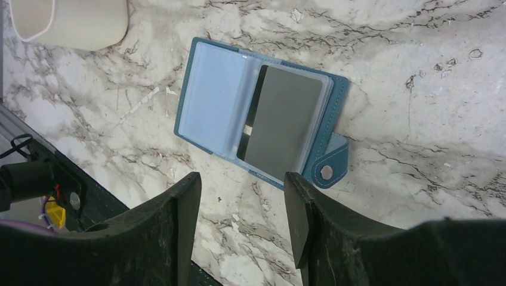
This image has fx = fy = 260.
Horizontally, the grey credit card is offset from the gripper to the right.
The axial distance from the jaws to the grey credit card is 2.8 inches.
